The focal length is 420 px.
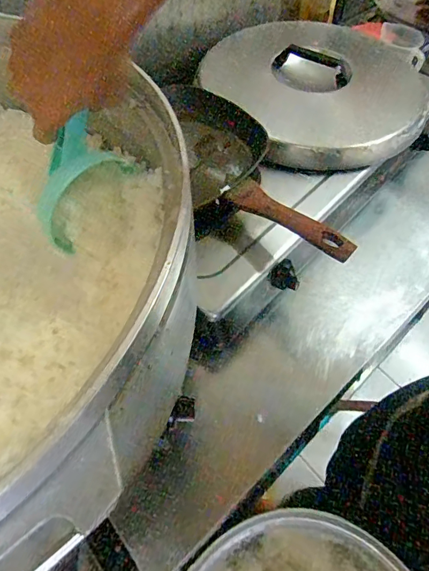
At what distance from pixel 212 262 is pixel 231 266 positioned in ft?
0.105

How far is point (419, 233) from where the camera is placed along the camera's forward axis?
0.739 m

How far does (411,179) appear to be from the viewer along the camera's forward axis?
30.23 inches

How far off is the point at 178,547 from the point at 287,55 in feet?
2.462

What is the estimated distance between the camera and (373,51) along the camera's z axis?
0.771 metres

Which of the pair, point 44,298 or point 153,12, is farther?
point 153,12

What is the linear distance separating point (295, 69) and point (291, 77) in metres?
0.020

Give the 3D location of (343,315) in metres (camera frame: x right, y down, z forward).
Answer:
(0.211, 0.040, 0.681)

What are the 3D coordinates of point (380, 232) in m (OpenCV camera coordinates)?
(0.303, -0.101, 0.736)

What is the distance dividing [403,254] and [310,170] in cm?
22.2

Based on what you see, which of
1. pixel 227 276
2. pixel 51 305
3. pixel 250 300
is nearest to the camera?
pixel 51 305

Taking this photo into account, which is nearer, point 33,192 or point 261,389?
point 33,192

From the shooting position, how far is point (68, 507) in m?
0.218

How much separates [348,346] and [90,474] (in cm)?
50.8

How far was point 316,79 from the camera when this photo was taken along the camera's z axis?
716mm

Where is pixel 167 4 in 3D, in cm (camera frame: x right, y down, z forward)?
(-8.4, -52.8, 71.2)

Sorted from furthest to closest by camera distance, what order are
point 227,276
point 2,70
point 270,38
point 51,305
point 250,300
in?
point 270,38
point 250,300
point 227,276
point 2,70
point 51,305

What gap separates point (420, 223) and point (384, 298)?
177mm

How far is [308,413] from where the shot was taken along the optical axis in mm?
611

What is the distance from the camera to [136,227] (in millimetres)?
368

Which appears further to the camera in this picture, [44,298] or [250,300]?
[250,300]

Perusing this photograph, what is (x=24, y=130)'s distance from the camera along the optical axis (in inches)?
18.40

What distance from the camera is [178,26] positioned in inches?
29.63
